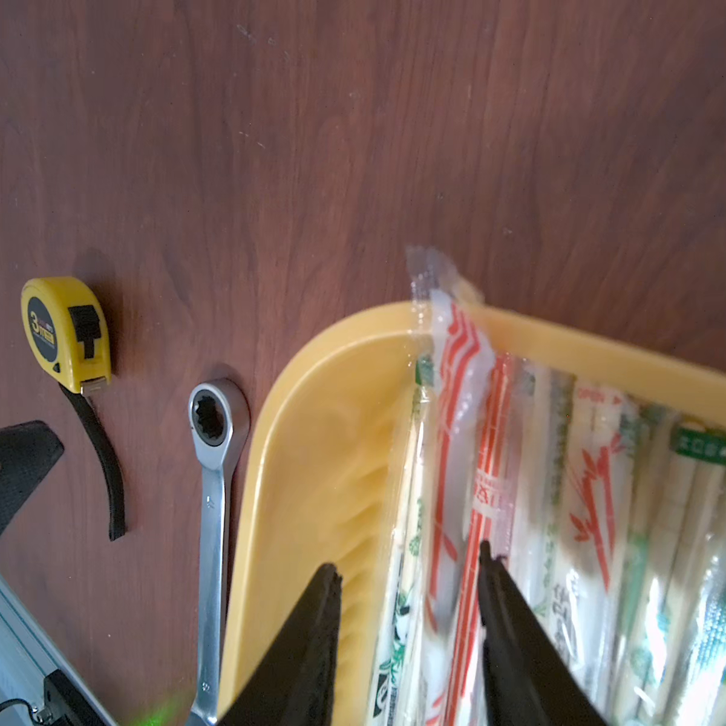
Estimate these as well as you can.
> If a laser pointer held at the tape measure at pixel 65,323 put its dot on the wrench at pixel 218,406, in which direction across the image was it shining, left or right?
Right.
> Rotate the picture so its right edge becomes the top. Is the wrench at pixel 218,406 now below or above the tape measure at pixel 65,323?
Above.
